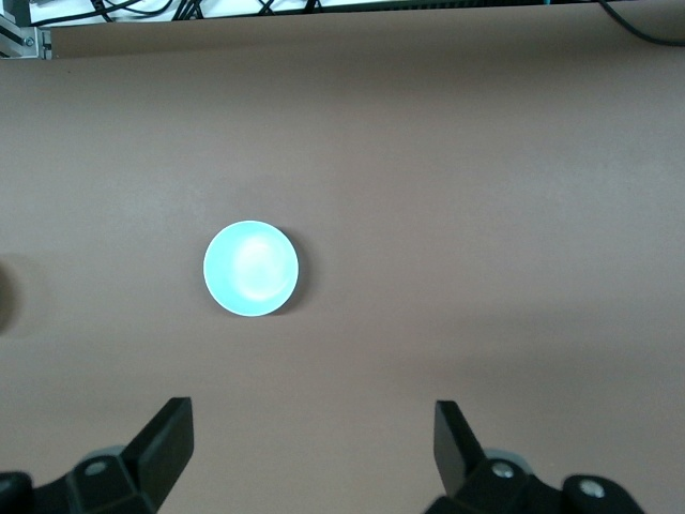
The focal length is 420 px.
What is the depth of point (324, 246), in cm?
55.8
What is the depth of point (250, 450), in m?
0.564
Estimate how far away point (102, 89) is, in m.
0.564
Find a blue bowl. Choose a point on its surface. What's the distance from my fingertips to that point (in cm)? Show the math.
Where the fingertips would meet: pixel (317, 409), depth ≈ 16.4 cm
Blue bowl: pixel (250, 257), depth ≈ 55.9 cm
Ahead = object depth - fingertip depth = 55.9 - 16.4 = 39.5 cm
Right of the fingertips ≈ -11.6 cm
Down from the fingertips ≈ -6.1 cm
Distance = √(ahead² + right² + down²) = √(39.5² + (-11.6)² + (-6.1)²) = 41.6 cm
